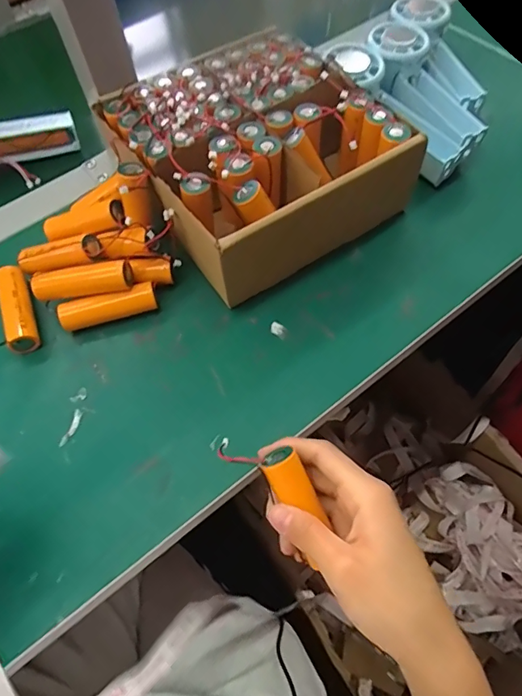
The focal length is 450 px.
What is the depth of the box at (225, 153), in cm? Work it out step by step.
Edge pixels: (197, 268), (426, 136)
Actual span ≈ 21.9 cm
Apparent span = sqrt((426 - 197)^2 + (268 - 136)^2) = 264 px
Depth = focal length * actual span / apparent span = 450 * 21.9 / 264 = 37.3 cm
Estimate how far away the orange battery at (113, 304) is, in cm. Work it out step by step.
Edge pixels: (58, 319), (155, 294)
Actual span ≈ 7.7 cm
Apparent span = sqrt((155 - 58)^2 + (319 - 294)^2) = 100 px
Depth = focal length * actual span / apparent span = 450 * 7.7 / 100 = 34.6 cm
